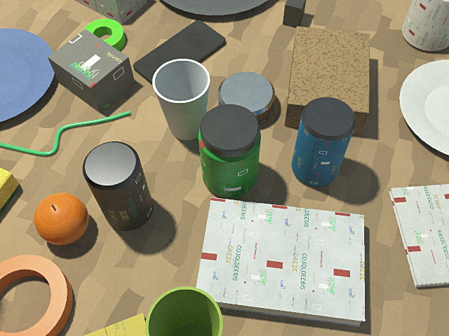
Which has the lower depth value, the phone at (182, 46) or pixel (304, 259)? Pixel (304, 259)
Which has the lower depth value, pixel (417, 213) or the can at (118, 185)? The can at (118, 185)
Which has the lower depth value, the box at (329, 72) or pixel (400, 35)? The box at (329, 72)
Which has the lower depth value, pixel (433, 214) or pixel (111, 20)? Pixel (433, 214)
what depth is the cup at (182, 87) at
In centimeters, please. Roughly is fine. 71 cm
